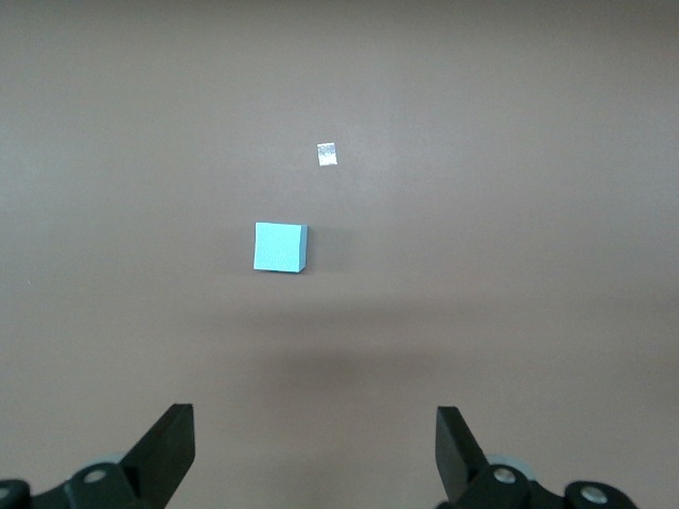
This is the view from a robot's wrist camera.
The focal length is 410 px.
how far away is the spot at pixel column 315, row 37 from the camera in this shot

21.9 in

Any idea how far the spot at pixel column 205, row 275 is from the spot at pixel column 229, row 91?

10.3 in

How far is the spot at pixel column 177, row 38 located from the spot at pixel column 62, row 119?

7.9 in

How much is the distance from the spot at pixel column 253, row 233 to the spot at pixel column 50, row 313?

13.0 in

